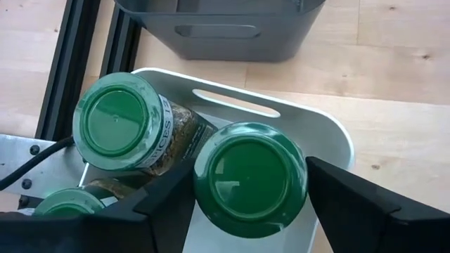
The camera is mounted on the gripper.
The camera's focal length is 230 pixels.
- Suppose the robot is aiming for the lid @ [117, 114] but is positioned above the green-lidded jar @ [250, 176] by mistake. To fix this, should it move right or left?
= left
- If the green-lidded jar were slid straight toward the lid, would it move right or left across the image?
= left
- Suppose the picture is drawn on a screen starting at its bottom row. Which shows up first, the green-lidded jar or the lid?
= the green-lidded jar
